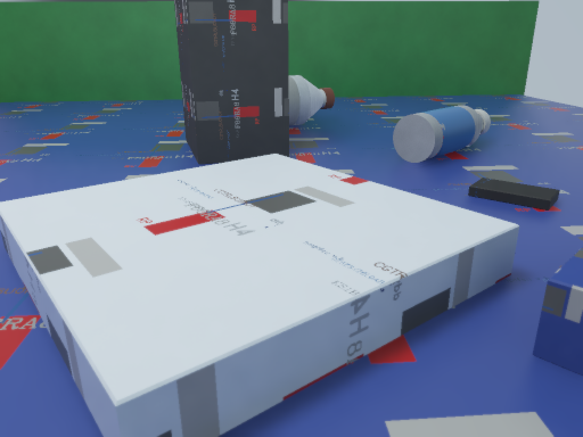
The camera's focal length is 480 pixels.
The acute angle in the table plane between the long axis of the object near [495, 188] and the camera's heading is 51 deg.
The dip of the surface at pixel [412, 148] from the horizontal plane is 90 deg.
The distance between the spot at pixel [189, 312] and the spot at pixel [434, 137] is 347 millimetres.
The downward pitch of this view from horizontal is 21 deg.
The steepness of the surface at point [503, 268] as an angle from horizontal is 90 deg.
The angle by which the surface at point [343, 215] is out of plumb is 90 deg.
